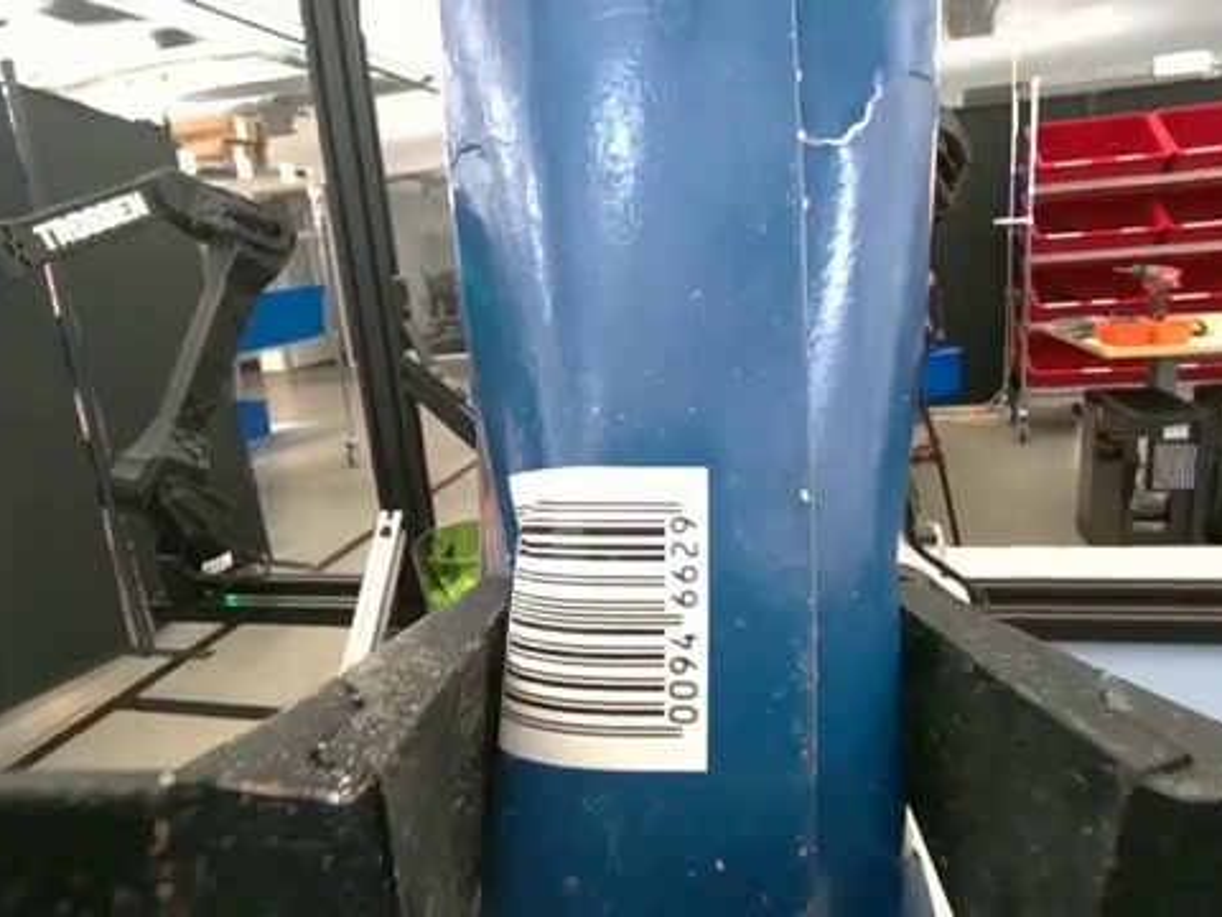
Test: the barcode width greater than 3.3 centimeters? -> No
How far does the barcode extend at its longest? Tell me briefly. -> Around 3.0 centimeters long.
